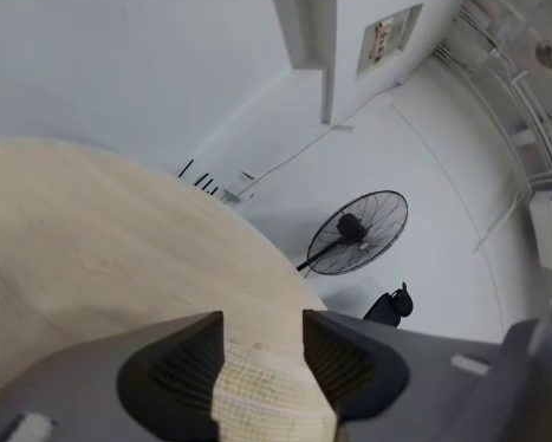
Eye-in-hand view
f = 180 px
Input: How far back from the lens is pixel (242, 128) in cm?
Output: Depth: 92.2 centimetres.
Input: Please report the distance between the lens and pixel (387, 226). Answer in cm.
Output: 117.2 centimetres.
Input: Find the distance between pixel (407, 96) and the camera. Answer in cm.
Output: Close to 128.4 centimetres.
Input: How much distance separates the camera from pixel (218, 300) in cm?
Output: 22.0 centimetres.
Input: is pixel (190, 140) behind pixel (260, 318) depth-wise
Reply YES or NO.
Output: YES.
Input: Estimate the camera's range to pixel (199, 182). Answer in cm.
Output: That's 106.3 centimetres.
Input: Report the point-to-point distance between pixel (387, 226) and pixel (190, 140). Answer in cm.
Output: Looks like 135.1 centimetres.
